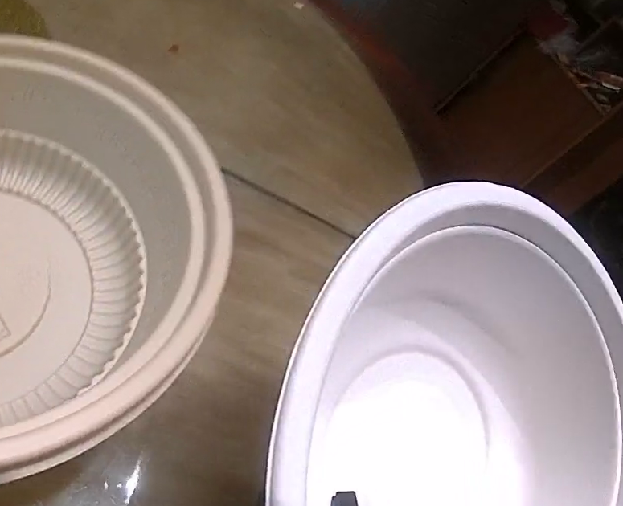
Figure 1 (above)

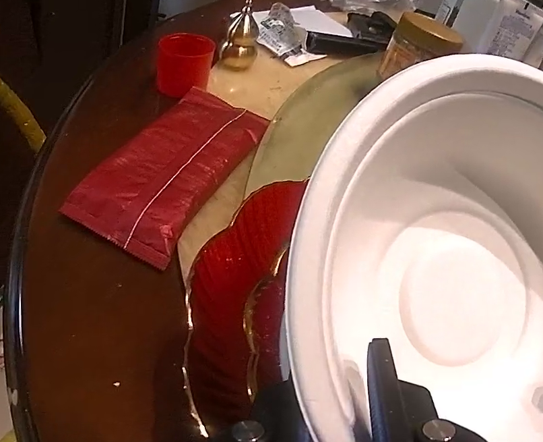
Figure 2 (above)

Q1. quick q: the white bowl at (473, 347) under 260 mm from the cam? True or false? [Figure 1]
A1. True

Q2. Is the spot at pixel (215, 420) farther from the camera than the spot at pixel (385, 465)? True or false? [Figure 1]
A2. True

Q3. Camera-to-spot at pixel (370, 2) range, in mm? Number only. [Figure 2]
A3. 611

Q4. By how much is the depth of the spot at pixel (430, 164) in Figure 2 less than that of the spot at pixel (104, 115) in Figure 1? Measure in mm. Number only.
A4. 21

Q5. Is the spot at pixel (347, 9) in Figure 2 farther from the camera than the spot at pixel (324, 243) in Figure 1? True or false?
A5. True

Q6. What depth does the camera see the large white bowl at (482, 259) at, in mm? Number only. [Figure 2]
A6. 149

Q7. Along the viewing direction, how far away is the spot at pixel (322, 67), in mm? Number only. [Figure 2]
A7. 464

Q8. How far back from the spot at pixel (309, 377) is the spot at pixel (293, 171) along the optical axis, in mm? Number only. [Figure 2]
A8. 238

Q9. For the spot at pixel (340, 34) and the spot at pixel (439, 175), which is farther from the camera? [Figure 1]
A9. spot at pixel (340, 34)

